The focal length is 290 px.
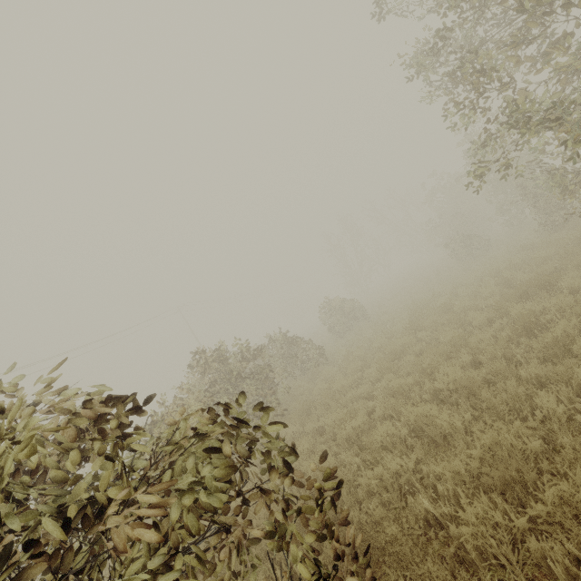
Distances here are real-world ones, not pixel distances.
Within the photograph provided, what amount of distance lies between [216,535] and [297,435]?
18.1ft

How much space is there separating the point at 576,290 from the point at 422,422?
15.6ft

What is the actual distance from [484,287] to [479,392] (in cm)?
686

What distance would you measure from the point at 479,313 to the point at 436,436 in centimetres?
430

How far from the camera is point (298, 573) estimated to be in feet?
11.5

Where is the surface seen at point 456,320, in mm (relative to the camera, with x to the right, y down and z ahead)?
(4986, 888, 8742)

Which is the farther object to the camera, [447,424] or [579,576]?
[447,424]

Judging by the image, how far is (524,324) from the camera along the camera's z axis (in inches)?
241

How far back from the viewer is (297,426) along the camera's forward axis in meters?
7.85

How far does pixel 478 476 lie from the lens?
3.56 m

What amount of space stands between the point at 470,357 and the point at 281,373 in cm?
654

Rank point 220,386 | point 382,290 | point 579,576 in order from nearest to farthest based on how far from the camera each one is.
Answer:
point 579,576, point 220,386, point 382,290

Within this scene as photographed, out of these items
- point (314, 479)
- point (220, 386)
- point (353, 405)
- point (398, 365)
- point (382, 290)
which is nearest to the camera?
point (314, 479)

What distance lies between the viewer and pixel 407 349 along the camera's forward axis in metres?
8.84

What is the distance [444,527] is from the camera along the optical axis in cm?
339

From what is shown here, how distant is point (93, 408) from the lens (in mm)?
2111

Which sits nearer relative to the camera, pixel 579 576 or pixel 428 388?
pixel 579 576

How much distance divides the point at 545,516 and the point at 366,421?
3.72 metres

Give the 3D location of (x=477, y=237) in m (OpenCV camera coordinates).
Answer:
(11.13, -3.17, 17.33)

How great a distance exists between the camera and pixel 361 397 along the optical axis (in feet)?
26.0

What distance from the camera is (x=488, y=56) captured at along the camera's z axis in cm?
518

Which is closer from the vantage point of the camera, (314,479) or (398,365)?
(314,479)

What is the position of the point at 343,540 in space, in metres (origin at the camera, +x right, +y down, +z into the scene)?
(0.52, 2.45, 2.85)
